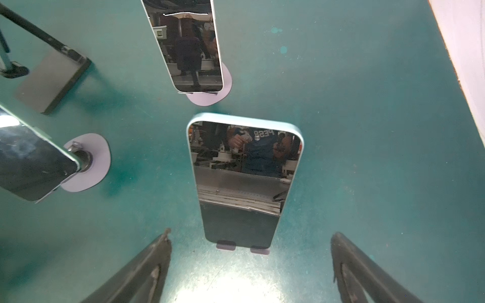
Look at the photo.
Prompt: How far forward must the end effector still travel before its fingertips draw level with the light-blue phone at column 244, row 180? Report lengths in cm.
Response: 3.6 cm or so.

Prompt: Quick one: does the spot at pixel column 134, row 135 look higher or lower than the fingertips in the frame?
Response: The spot at pixel column 134, row 135 is higher in the frame.

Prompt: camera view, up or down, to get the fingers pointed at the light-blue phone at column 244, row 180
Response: Direction: up.

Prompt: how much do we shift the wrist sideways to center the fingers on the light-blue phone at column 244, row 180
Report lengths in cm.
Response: Estimate: 0.3 cm left.

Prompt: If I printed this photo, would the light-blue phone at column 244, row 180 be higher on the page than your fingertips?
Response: Yes.

